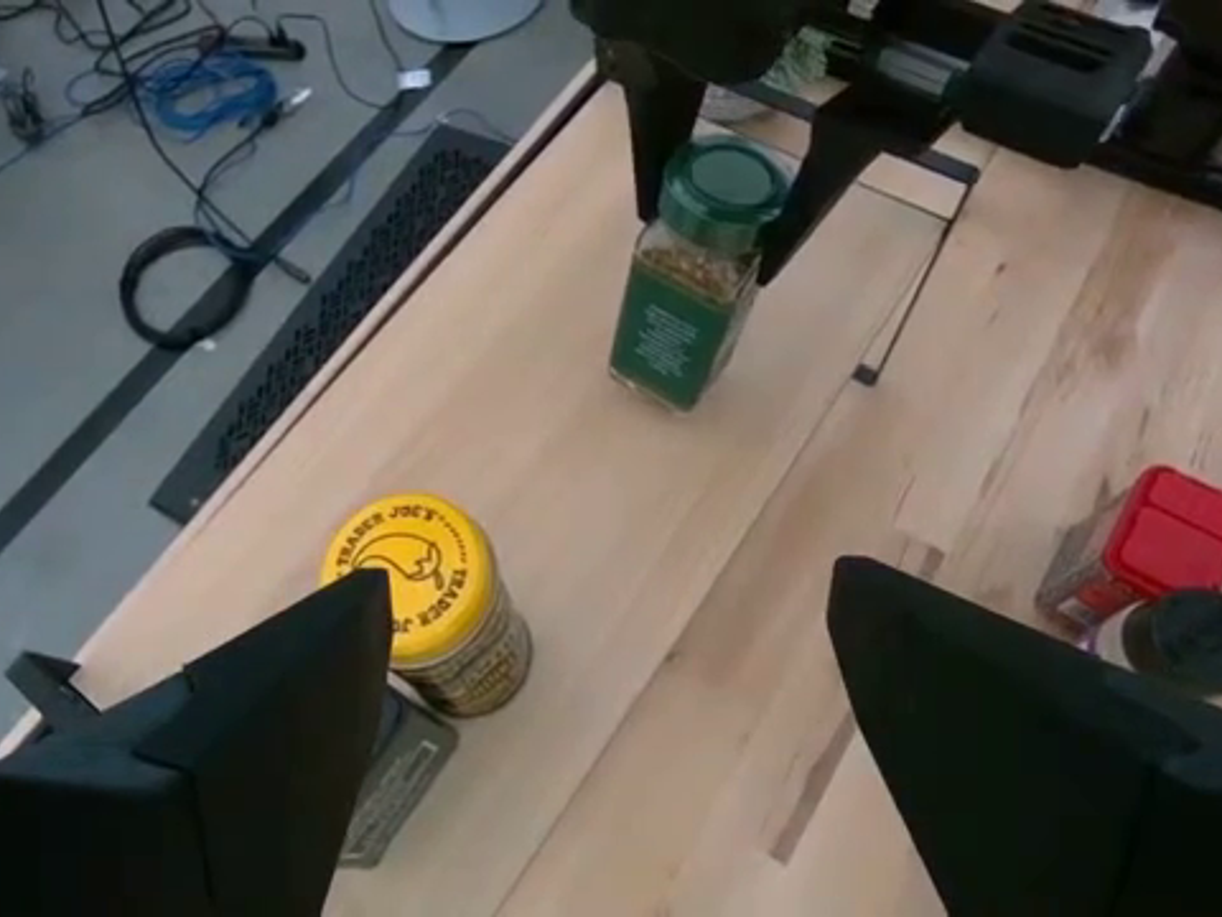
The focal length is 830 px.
Q: If the green-lidded jar located at x=691, y=289 is struck on the side facing away from the yellow-lidded jar located at x=464, y=648, which way does it get knocked from the camera's view, left or right?
A: left
Q: If the yellow-lidded jar located at x=464, y=648 tows the green-lidded jar located at x=691, y=289 behind it, which way is the pair heading in the image, left or right?
A: left
